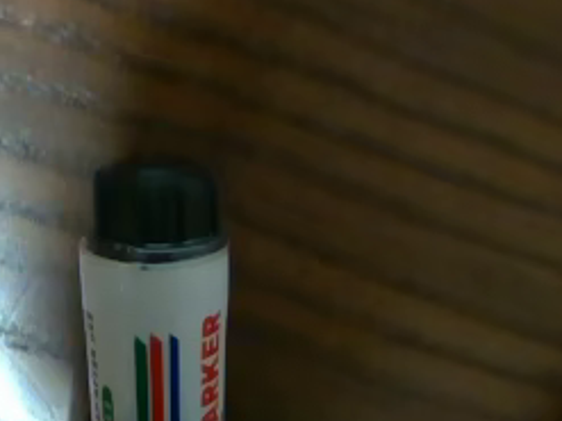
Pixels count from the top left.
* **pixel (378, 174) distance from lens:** 0.090 m
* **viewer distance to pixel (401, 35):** 0.086 m
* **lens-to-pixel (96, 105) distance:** 0.083 m
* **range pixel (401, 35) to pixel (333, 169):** 0.017 m
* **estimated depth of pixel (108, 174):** 0.079 m
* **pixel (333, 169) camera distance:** 0.089 m
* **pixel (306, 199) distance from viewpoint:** 0.089 m
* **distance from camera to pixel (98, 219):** 0.079 m
